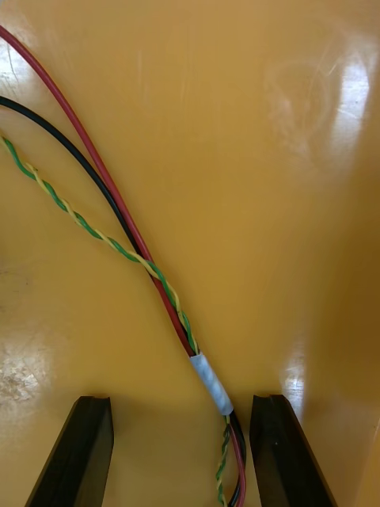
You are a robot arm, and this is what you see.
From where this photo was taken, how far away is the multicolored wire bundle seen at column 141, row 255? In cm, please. 8.6 cm
